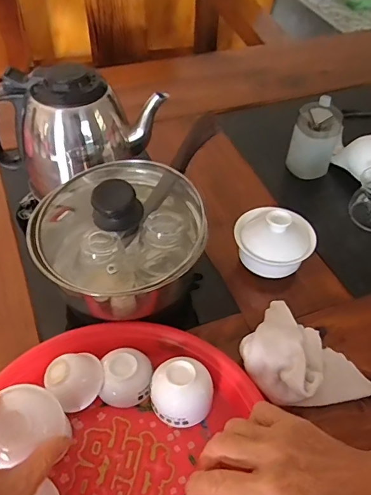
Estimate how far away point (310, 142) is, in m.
0.557
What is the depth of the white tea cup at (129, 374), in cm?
39.2
